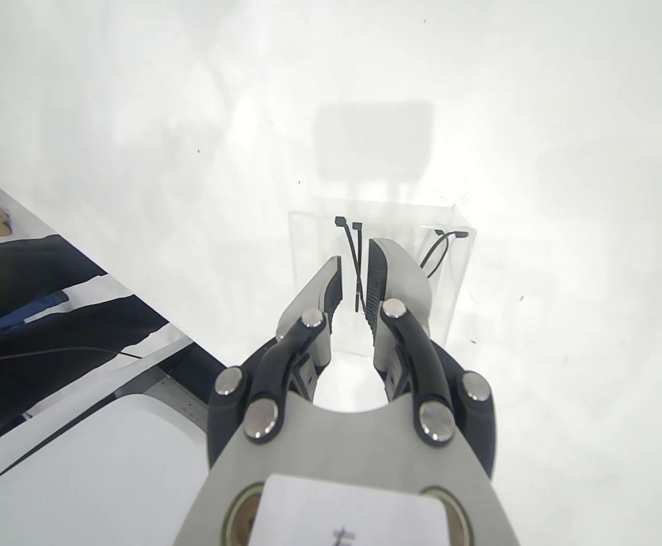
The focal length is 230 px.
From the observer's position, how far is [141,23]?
0.142 meters

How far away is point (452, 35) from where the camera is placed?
11.0 cm

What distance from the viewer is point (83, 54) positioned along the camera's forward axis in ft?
0.520

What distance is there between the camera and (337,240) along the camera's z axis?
168mm

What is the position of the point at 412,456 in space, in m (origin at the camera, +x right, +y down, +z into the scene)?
(0.014, 0.045, 0.051)

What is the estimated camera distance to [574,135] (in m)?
0.112

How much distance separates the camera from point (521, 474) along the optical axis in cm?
21.5

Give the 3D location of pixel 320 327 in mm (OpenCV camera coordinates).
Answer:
(-11, 26, 85)

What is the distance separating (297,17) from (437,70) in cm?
7.9

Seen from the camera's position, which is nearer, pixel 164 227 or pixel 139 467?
pixel 164 227

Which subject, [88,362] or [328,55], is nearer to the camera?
[328,55]

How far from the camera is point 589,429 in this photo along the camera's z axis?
176 mm

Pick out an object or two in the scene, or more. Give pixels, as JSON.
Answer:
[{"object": "clear box", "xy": [307, 244]}]

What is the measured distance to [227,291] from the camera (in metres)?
0.216

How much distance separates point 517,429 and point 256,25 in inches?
13.47

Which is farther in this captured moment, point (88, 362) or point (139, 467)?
point (88, 362)

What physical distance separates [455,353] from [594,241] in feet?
0.369

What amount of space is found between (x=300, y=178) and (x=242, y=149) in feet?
0.150
